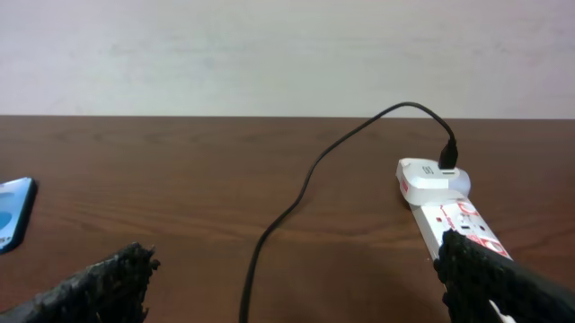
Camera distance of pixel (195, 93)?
61.5 centimeters
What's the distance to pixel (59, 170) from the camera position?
47.1 centimeters
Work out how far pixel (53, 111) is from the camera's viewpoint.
67.0 centimeters
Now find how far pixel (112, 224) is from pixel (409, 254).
34.5 centimeters
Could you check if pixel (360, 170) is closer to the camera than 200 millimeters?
no
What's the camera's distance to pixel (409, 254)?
29.9 centimeters
